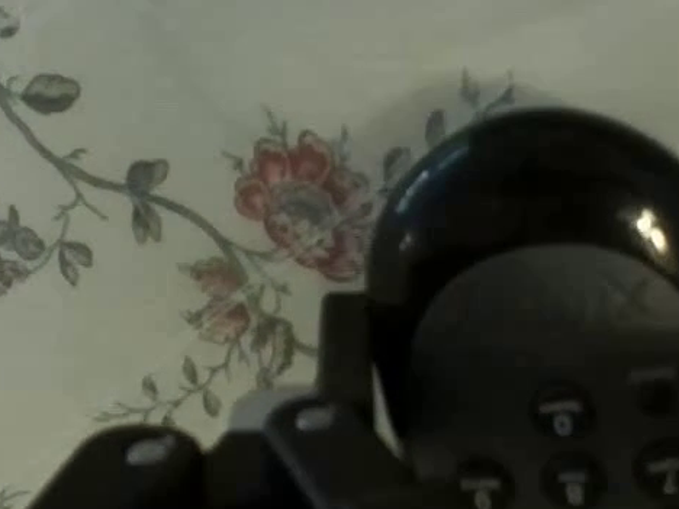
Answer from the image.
How far is pixel 388,87 from me, looking through this camera?
[1] 23.8 cm
[2] 7.6 cm
[3] 16.2 cm
[4] 11.1 cm
[3]
How far is the remote near 556,290 from me, looking through this camera?
[1] 14.2 cm
[2] 24.8 cm
[3] 43.4 cm
[1]
How far is pixel 505,177 from me, looking through this camera?
[1] 14.4 cm
[2] 8.4 cm
[3] 4.9 cm
[1]
How far is pixel 457,283 from me, looking through this camera?
[1] 29.8 cm
[2] 14.4 cm
[2]
How far is pixel 273,125 from me, looking through this camera?
[1] 39.0 cm
[2] 59.4 cm
[3] 16.8 cm
[4] 25.6 cm
[3]
How far is pixel 615,44 from me, looking through this camera?
[1] 15.4 cm
[2] 28.5 cm
[1]
Estimate how far from the lens pixel 505,416 is.
[1] 6.6 cm
[2] 1.4 cm
[3] 14.5 cm
[4] 3.0 cm
[3]
Distance from camera to pixel 666,305: does it exceed 25 cm?
[1] No
[2] Yes
[1]
